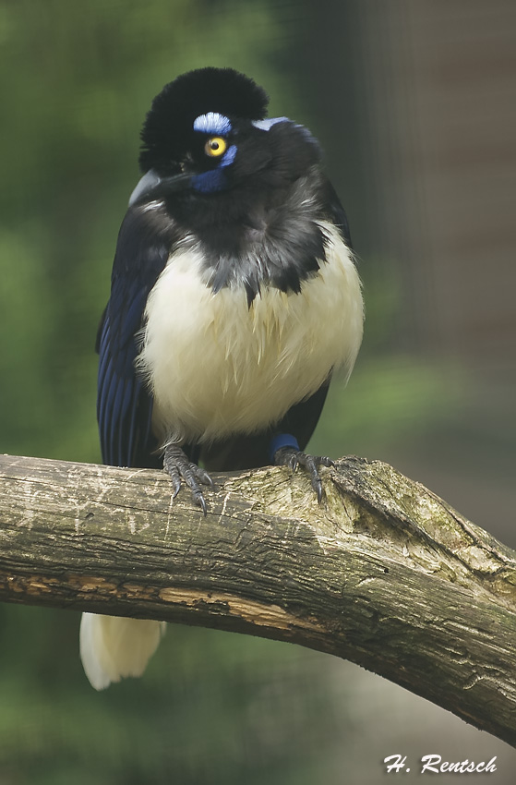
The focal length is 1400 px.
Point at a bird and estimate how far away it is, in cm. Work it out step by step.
Pixel: (219, 311)
Opposite edges: (140, 671), (260, 90)
Size in the image = sqrt((260 - 140)^2 + (671 - 90)^2) = 593 px
True size ≈ 24.0 cm
Distance = focal length * true size / size in the image = 1400 * 24.0 / 593 = 56.7 cm
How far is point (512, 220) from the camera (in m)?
0.704
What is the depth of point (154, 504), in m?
0.486
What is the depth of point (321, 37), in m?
0.713
